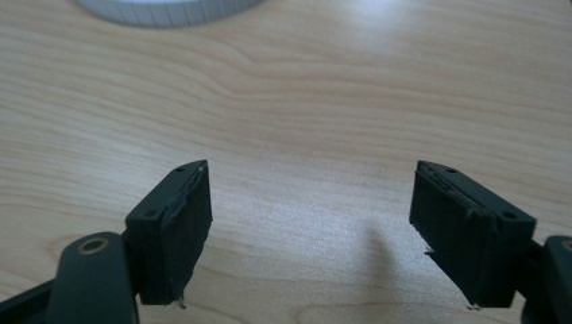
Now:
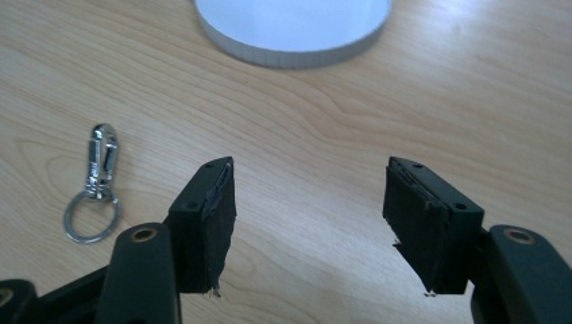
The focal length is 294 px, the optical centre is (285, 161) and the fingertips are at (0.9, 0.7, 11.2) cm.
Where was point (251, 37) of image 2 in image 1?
out of view
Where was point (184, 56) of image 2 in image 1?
[49, 29]
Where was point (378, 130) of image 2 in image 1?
[298, 75]
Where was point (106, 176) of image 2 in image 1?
out of view
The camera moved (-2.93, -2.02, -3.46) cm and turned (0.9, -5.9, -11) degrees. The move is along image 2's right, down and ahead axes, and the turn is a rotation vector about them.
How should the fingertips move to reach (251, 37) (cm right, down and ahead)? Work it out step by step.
Match in image 1: out of view, so can't triangulate
Depth ~ 21.9 cm
Right of the camera = (x - centre x) * depth / focal length = (251 - 285) * 21.9 / 294 = -2.5 cm
Down from the camera = (y - centre y) * depth / focal length = (37 - 161) * 21.9 / 294 = -9.2 cm
Offset = (right, down, depth) - fingertips = (-2.5, -9.2, 21.9) - (0.9, 0.7, 11.2) = (-3.4, -9.9, 10.7) cm
If I closed now, would that point be between the fingertips? no
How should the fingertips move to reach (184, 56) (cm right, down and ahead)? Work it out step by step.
Match in image 1: (49, 29)
Lens distortion: small
Without the rotation = (49, 29) rotated by (-0.9, 5.9, 11) degrees = (122, 7)
Shift in x = 122 - 184 = -62 px
Pixels from centre = 122 - 285 = -163 px
Depth = (focal length * move right - pixels from centre * move ahead) / shift = (294 * (-2.93) - (-163) * (-3.46)) / (-62) = (-861.42 - 563.98) / (-62) = -1425.4 / (-62) = 23.0 cm
Right of the camera = (x - centre x) * depth / focal length = (184 - 285) * 23.0 / 294 = -7.9 cm
Down from the camera = (y - centre y) * depth / focal length = (56 - 161) * 23.0 / 294 = -8.2 cm
Offset = (right, down, depth) - fingertips = (-7.9, -8.2, 23.0) - (0.9, 0.7, 11.2) = (-8.8, -8.9, 11.8) cm
If I closed now, would that point be between the fingertips? no
